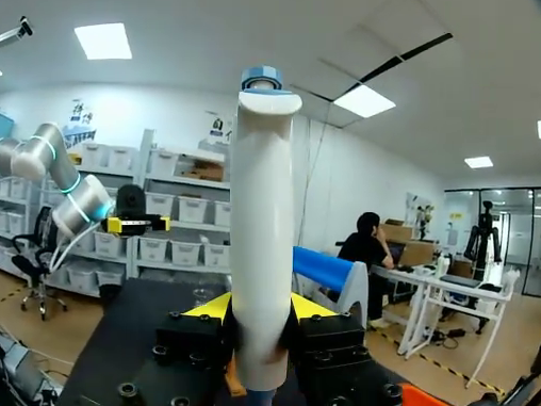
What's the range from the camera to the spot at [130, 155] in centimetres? 185 cm
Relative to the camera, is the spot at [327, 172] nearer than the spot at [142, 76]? no
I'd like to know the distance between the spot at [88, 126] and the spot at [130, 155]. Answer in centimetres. 106 cm
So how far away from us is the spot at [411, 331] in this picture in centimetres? 144 cm
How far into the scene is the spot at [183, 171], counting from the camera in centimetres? 230 cm
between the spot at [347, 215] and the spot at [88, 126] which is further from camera the spot at [347, 215]
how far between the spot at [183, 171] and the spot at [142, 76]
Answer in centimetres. 142 cm
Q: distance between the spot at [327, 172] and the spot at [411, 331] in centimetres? 243 cm
